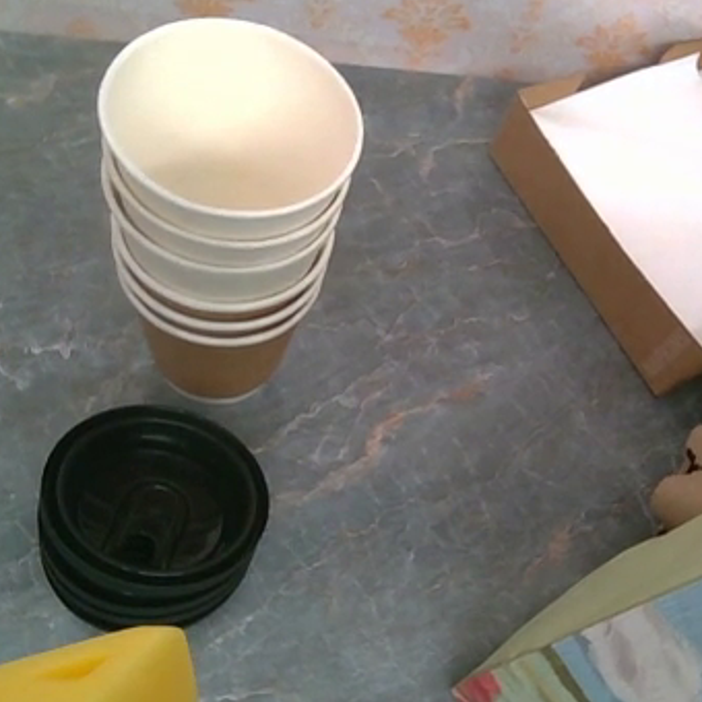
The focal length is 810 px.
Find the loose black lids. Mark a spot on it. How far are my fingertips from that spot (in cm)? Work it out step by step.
Where the fingertips would meet: pixel (485, 665), depth ≈ 9.4 cm
Loose black lids: pixel (153, 511), depth ≈ 34.2 cm
Forward = object depth - fingertip depth = 34.2 - 9.4 = 24.8 cm
Right of the fingertips ≈ -13.7 cm
Down from the fingertips ≈ 2.7 cm
Distance = √(forward² + right² + down²) = √(24.8² + (-13.7)² + 2.7²) = 28.5 cm
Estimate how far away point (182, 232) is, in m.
0.271
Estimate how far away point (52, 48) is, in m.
0.489
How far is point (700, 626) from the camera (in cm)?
21.3
